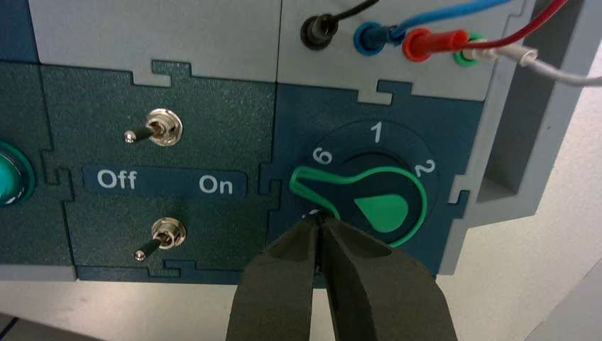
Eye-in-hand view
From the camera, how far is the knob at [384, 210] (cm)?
Estimated at 13.2 cm.
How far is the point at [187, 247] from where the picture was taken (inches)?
Somewhere near 6.1 in.
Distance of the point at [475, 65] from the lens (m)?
Roughly 0.136 m from the viewpoint.
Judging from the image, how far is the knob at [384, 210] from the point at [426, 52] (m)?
My estimate is 0.068 m.
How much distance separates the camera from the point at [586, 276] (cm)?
Approximately 29.8 cm.
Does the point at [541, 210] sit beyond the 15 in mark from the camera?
no
